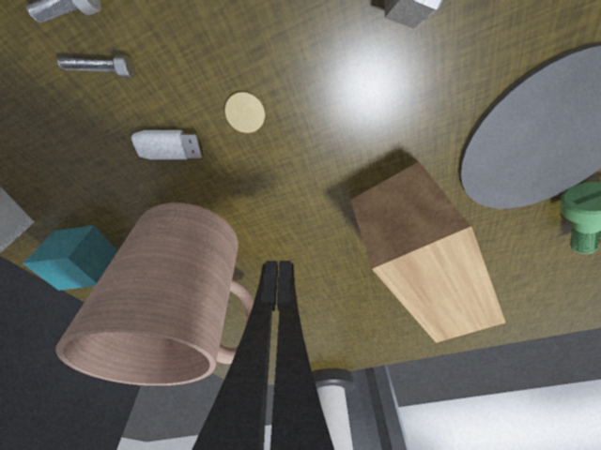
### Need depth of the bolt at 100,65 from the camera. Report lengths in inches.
The bolt at 100,65 sits about 4.7 in away.

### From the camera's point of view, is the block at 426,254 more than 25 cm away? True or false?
False.

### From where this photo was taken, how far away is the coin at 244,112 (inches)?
It's 5.6 in away.

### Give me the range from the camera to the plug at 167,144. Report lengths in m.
0.145 m from the camera.

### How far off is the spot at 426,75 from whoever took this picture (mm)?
135 mm from the camera.

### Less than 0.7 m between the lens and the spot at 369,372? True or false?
False.

